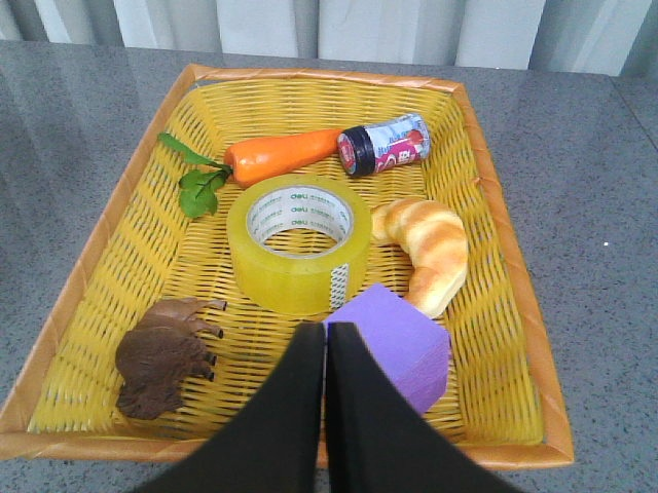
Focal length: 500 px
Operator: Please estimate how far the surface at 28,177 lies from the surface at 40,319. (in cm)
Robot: 17 cm
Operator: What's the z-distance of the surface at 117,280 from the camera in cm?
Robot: 34 cm
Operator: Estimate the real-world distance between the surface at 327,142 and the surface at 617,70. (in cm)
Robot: 43 cm
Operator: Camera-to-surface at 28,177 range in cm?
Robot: 48 cm
